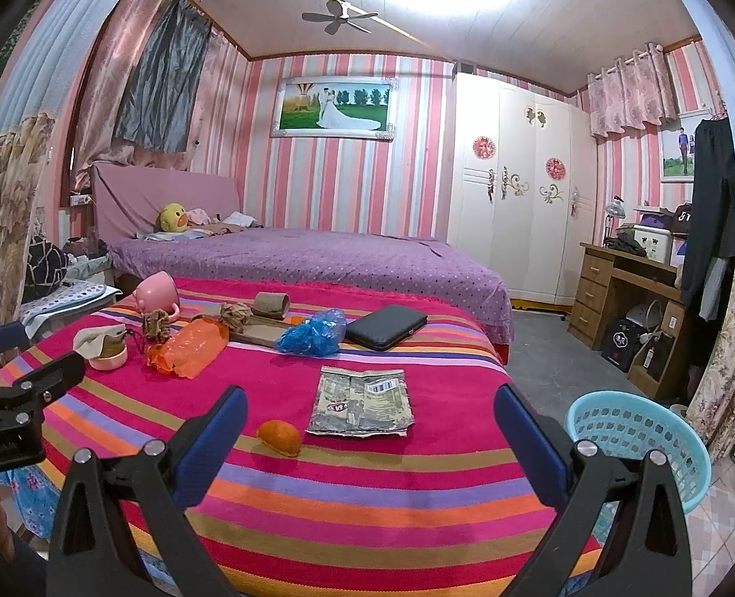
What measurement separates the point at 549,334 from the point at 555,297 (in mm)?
716

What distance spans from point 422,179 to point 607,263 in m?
2.005

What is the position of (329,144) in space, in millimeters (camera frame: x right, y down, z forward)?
(-406, -1638, 2861)

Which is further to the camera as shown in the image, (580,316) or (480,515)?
(580,316)

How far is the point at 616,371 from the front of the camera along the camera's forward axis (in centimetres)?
138.0

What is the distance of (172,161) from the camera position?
1.870m

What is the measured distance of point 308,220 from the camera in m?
3.107

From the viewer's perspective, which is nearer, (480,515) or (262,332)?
(480,515)

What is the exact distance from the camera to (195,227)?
202.8cm

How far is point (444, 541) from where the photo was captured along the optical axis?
0.487 ft

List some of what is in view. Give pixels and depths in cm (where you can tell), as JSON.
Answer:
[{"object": "orange peel", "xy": [279, 438], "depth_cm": 21.0}, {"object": "striped table", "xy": [369, 513], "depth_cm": 17.3}, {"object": "blue basket", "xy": [640, 445]}]

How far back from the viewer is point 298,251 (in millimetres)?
1427

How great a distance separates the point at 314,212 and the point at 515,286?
2.174 meters

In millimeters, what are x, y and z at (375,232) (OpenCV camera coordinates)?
(79, -692, 3104)

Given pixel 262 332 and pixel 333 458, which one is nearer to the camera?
pixel 333 458

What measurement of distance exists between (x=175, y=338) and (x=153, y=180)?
6.886 ft

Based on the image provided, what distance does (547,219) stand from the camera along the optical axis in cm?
233.8

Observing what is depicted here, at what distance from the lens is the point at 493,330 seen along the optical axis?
3.778 ft
